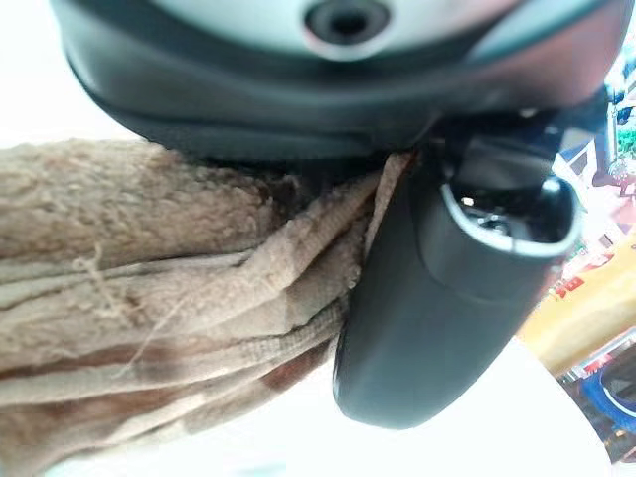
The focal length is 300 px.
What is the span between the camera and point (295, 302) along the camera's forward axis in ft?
0.252

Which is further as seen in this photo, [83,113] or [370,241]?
[83,113]

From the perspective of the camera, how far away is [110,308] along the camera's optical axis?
71 mm

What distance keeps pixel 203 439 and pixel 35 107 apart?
0.167m

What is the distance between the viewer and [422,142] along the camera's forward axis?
0.063 meters

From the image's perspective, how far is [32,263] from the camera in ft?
0.219

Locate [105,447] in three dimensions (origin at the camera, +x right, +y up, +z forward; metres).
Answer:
(-0.070, -0.060, 0.091)

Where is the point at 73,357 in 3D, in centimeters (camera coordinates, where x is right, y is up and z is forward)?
(-6.2, -2.6, 7.2)

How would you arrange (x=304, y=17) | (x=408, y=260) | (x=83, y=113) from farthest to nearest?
(x=83, y=113)
(x=408, y=260)
(x=304, y=17)

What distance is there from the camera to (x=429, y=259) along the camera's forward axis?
2.34 inches

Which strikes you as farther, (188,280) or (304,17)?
(188,280)

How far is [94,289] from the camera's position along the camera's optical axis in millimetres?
70

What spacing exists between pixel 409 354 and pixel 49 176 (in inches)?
3.54

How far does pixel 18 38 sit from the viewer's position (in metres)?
0.145

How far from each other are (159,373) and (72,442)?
0.110ft

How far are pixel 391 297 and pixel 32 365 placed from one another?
0.276 feet

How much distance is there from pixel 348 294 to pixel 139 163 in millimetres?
59

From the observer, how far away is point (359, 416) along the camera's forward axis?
0.087 m

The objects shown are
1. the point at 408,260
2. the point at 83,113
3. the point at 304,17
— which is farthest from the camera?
the point at 83,113

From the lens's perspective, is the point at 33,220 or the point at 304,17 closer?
the point at 304,17

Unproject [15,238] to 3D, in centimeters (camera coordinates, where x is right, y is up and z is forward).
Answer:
(-6.9, 0.2, 6.4)

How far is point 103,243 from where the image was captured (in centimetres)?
6.9

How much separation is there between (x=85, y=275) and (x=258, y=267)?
4.0 cm
